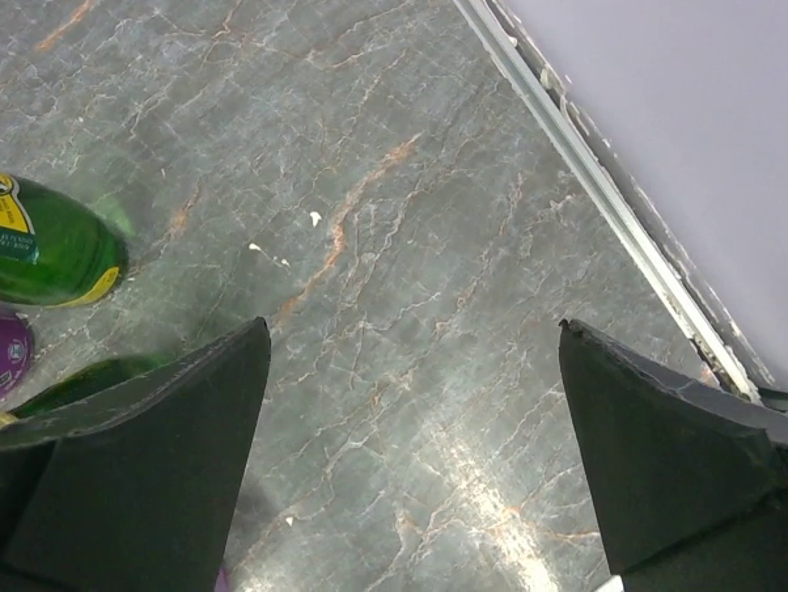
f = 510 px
Query: Which one is less far from the gripper tips: the purple can at x=16, y=337 or the green bottle at x=62, y=258?
Result: the green bottle
